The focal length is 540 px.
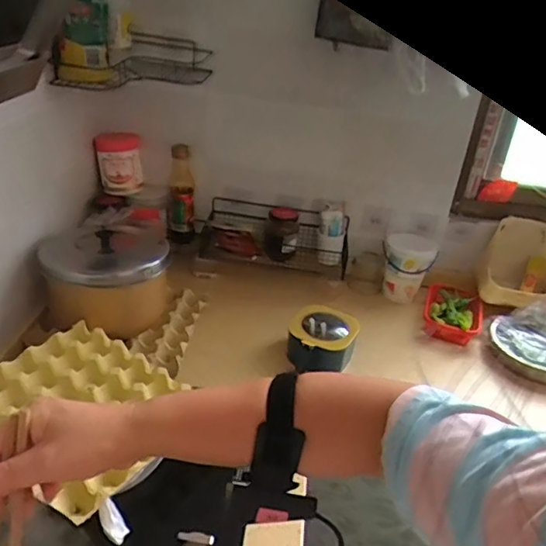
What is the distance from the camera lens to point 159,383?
0.848 m

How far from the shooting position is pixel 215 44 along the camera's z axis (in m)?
1.325

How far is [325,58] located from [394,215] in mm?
358

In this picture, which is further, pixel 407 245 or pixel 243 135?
pixel 243 135

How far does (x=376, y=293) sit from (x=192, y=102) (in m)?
0.596

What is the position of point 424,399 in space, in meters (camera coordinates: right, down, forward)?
(0.115, 0.096, 0.404)

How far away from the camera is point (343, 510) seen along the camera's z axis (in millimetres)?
1163

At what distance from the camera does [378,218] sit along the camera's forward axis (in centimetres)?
119.0

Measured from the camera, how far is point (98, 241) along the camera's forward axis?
0.983 m

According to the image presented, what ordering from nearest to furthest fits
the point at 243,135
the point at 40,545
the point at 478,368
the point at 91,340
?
1. the point at 40,545
2. the point at 91,340
3. the point at 478,368
4. the point at 243,135

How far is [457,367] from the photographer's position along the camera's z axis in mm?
1068

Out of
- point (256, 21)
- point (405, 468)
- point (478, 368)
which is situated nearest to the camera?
point (405, 468)

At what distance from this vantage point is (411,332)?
1133 millimetres

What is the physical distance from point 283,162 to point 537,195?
22.69 inches

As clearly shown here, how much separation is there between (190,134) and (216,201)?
168 mm

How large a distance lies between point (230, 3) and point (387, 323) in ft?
2.662

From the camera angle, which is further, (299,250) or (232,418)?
(299,250)

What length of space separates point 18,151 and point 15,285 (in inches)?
9.45

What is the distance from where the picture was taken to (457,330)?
108.2cm

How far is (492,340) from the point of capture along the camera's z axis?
1.046 metres

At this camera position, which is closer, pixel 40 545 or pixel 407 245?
pixel 40 545

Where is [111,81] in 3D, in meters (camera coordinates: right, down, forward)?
(-0.312, -0.368, 1.031)

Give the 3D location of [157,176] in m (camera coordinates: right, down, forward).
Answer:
(-0.274, -0.228, 1.266)
